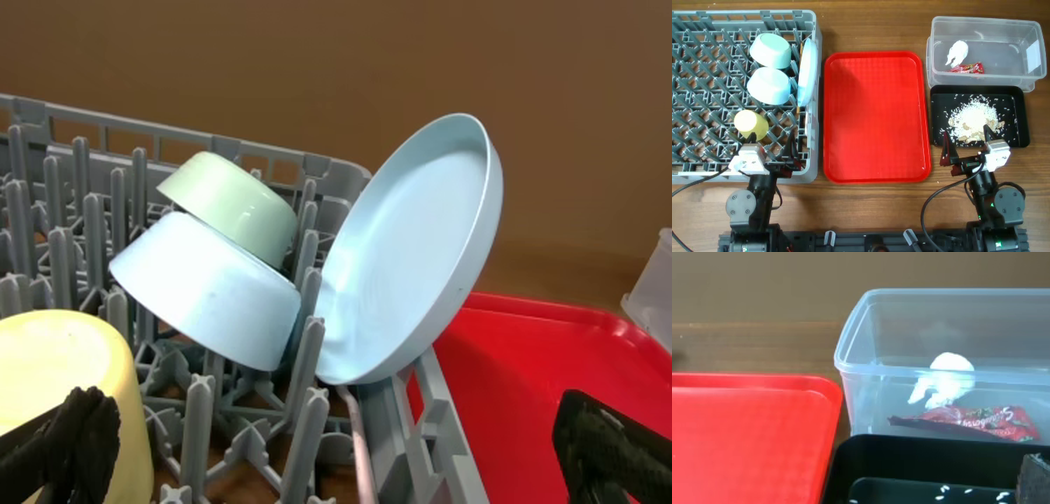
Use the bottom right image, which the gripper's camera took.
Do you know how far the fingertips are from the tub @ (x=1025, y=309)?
39.0 cm

